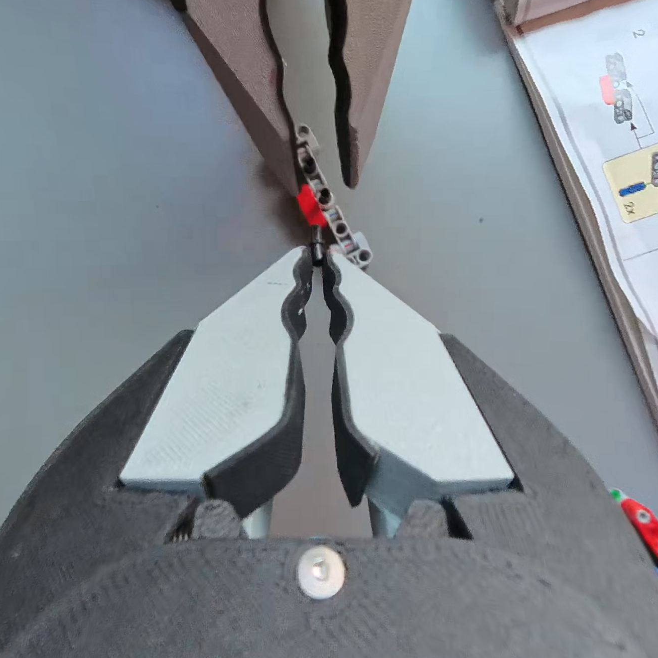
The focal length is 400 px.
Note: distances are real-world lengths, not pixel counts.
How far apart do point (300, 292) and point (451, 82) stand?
15.1 cm

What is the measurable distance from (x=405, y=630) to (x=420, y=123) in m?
0.20

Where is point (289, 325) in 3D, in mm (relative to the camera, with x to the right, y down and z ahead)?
(-10, -2, 102)

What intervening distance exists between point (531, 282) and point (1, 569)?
0.20m

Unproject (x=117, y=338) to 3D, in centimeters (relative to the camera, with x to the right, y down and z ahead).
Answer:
(-10.1, 0.2, 19.0)

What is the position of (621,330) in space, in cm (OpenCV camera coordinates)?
(13.7, -0.1, 19.4)

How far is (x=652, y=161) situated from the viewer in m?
0.18

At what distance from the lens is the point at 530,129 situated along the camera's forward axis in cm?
19.0

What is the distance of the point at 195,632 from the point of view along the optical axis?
0.05 metres

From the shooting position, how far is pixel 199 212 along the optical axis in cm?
18.9

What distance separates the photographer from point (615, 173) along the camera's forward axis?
183 mm

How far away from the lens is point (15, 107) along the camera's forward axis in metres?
0.18

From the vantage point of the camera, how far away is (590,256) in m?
0.19

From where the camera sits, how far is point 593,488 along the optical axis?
67 mm

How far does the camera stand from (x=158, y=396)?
3.11 inches
